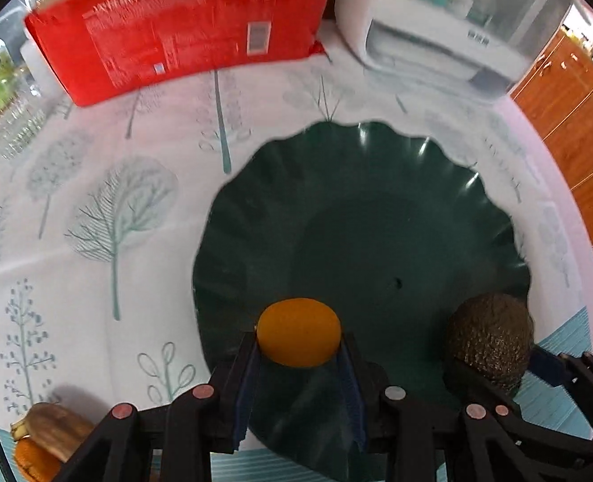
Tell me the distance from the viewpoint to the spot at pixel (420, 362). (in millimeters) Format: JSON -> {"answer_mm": 147}
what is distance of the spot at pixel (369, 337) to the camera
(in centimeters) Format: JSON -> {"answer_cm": 15.0}
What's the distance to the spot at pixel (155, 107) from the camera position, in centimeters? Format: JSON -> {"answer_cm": 21.5}
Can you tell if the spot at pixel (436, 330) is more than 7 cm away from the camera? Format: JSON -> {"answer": true}
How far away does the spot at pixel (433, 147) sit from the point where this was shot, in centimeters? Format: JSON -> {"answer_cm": 19.6}
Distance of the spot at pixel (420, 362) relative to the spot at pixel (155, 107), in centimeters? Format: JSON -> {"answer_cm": 30.1}
